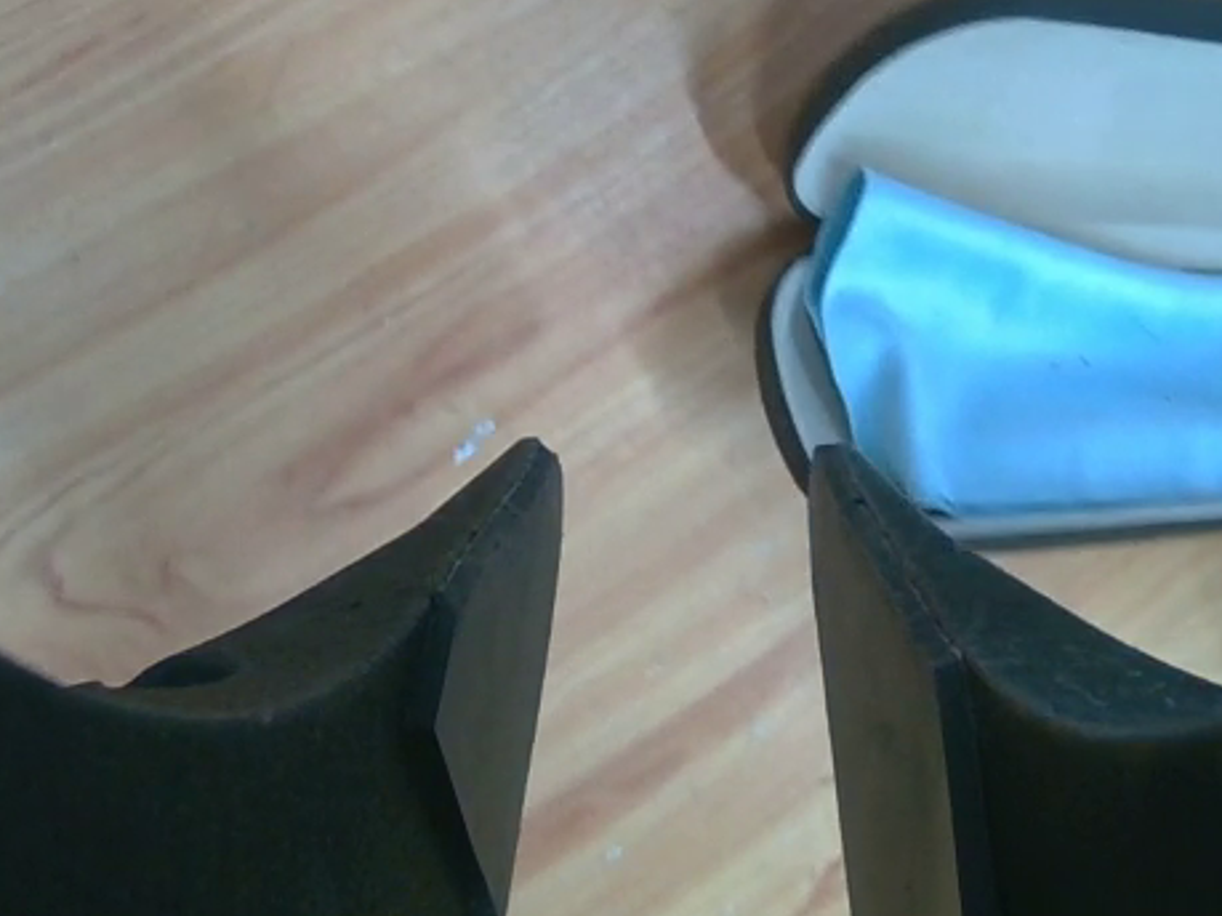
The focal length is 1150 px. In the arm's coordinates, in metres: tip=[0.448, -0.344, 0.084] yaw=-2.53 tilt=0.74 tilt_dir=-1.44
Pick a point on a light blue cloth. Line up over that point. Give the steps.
Light blue cloth: at (1060, 374)
Going straight down, the gripper lands at: (548, 333)
Offset right in the picture: about 0.092 m
Offset up in the picture: about -0.008 m
Picture right, in the arm's axes = (cos(yaw), sin(yaw)) = (cos(-2.53), sin(-2.53)) = (-0.819, -0.574)
Picture up, in the arm's axes = (-sin(yaw), cos(yaw)) = (0.574, -0.819)
Move = offset right * picture right + offset up * picture up = 0.092 * (-0.819, -0.574) + (-0.008) * (0.574, -0.819) = (-0.080, -0.046) m
New position = tip + move = (0.448, -0.344) + (-0.080, -0.046) = (0.368, -0.390) m
Distance to move = sqrt((-0.080)^2 + (-0.046)^2) = 0.092 m
Lined up before the move (within 0.02 m)? 0.092 >= 0.02, so no
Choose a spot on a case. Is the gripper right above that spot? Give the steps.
Case: at (1194, 129)
Going straight down, the gripper lands at: (548, 333)
Offset right in the picture: about 0.110 m
Offset up in the picture: about 0.037 m
Picture right, in the arm's axes = (cos(yaw), sin(yaw)) = (cos(-2.53), sin(-2.53)) = (-0.819, -0.574)
Picture up, in the arm's axes = (-sin(yaw), cos(yaw)) = (0.574, -0.819)
Move = offset right * picture right + offset up * picture up = 0.110 * (-0.819, -0.574) + 0.037 * (0.574, -0.819) = (-0.069, -0.093) m
New position = tip + move = (0.448, -0.344) + (-0.069, -0.093) = (0.379, -0.437) m
Distance to move = sqrt((-0.069)^2 + (-0.093)^2) = 0.116 m
Lined up (within 0.02 m)? 0.116 >= 0.02, so no
